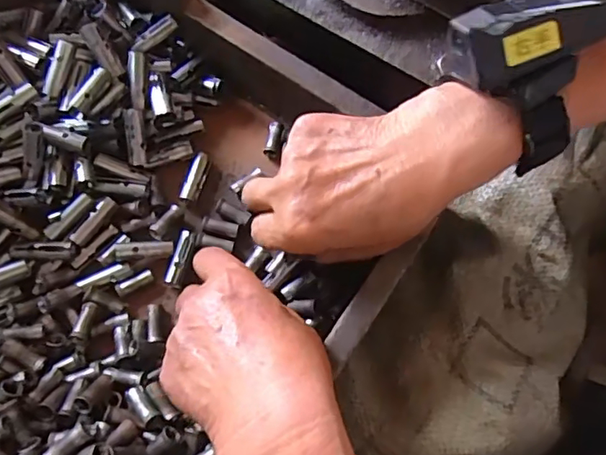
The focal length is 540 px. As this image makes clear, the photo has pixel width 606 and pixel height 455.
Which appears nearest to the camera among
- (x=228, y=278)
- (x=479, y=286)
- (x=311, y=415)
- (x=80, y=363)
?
(x=311, y=415)

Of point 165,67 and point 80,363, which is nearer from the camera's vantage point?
point 80,363

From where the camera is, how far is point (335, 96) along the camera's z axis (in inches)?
13.94

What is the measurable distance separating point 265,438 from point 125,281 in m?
0.167

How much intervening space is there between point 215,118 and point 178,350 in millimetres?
189

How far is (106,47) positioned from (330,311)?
22.9 centimetres

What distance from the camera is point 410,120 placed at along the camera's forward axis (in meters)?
0.287

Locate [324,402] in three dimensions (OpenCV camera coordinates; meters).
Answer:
(0.010, 0.078, 0.242)

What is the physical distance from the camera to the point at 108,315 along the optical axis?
1.145 ft

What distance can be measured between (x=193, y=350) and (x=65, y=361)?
107mm

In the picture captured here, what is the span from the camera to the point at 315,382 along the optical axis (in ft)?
0.810

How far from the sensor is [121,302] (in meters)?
0.351

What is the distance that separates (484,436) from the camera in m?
0.336

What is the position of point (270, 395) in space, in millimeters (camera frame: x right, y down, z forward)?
(-14, 74, 241)

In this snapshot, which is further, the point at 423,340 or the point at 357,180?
the point at 423,340

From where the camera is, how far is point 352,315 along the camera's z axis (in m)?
0.306

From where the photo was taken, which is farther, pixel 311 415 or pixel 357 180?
pixel 357 180

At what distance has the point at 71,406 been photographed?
304 mm

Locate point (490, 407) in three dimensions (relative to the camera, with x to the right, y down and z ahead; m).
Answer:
(0.117, 0.112, 0.339)

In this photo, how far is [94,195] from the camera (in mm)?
365

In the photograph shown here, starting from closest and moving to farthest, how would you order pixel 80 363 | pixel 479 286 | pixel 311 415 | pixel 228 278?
pixel 311 415 < pixel 228 278 < pixel 80 363 < pixel 479 286

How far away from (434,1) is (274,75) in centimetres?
12.2

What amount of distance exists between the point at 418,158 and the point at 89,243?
222mm
